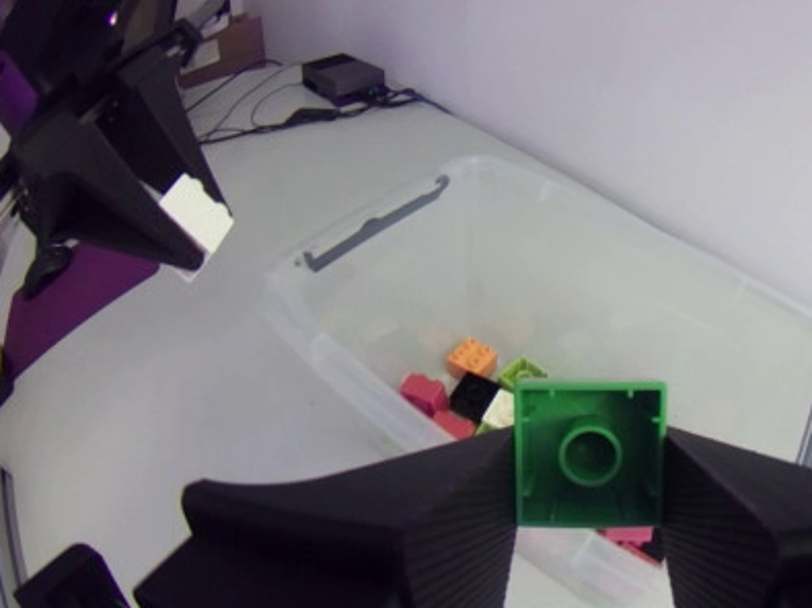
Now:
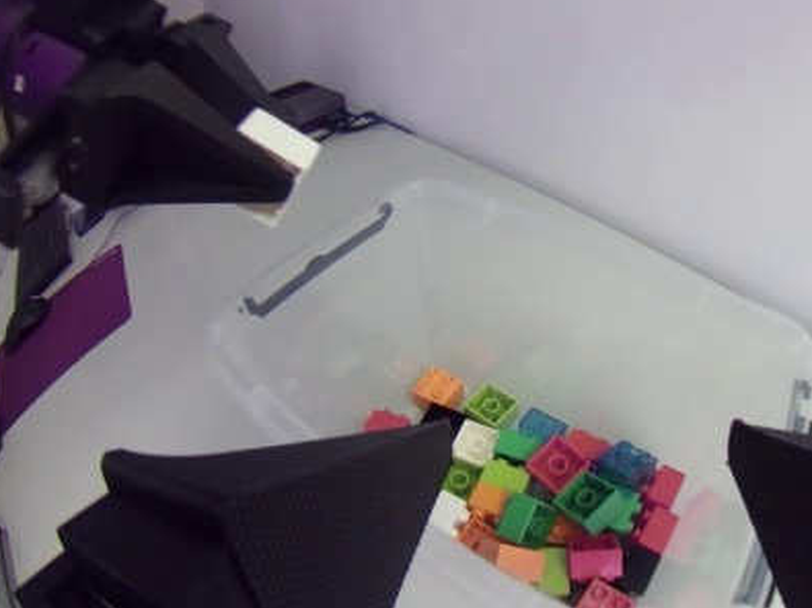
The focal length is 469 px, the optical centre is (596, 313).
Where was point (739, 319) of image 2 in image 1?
[771, 309]
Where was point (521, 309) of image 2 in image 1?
[564, 286]
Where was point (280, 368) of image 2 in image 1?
[327, 324]
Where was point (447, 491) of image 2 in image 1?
hidden
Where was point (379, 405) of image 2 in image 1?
[414, 369]
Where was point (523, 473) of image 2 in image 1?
hidden
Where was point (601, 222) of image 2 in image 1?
[632, 214]
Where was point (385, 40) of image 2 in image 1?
[429, 20]
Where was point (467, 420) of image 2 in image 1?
[501, 389]
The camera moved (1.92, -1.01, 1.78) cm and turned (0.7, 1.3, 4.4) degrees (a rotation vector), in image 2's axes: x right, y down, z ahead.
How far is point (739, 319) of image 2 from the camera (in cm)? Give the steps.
Same point in image 1: (771, 309)
Lens distortion: too large to triangulate
Depth by eye ≈ 24.5 cm
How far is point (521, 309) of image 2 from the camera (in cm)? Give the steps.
Same point in image 1: (564, 286)
Lens distortion: small
Corrected for the turn = (564, 286) rotated by (-0.7, -1.3, -4.4) degrees = (552, 295)
Parallax in x = 552 - 521 = 31 px
Pixels from centre = 552 - 596 = -44 px
Depth = (focal length · move right - pixels from centre · move ahead) / parallax = (469 · 1.92 - (-44) · 1.78) / 31 = (900.48 - (-78.32)) / 31 = 978.8 / 31 = 31.6 cm
